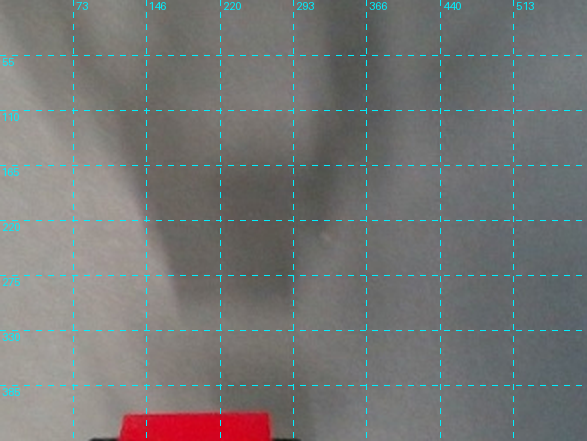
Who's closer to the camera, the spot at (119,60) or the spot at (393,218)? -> spot at (119,60)
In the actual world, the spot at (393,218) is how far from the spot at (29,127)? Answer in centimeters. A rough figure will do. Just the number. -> 10
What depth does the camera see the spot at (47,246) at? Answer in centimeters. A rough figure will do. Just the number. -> 18
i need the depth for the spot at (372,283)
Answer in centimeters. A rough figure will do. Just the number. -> 20
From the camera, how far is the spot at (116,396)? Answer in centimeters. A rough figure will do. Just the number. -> 21
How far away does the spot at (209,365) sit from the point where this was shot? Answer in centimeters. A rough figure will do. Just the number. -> 21
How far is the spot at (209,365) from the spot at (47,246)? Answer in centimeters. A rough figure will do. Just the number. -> 6
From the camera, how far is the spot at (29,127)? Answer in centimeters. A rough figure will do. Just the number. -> 17
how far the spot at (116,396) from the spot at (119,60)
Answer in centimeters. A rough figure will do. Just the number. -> 11
